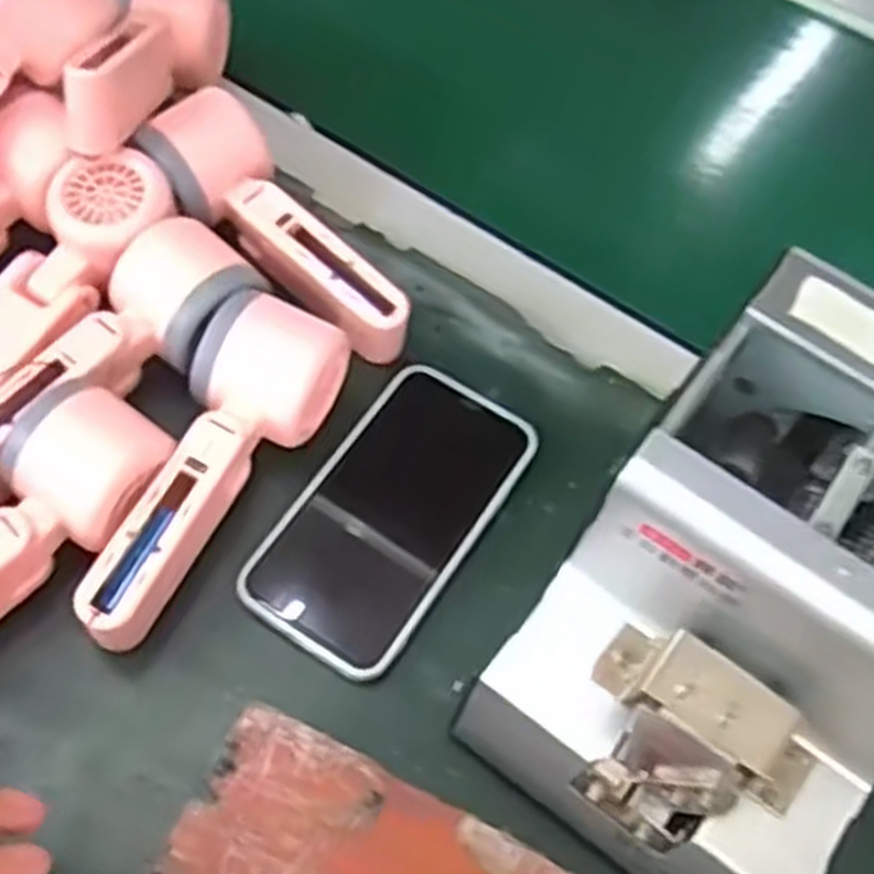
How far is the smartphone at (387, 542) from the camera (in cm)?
46.5
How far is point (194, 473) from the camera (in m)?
0.414
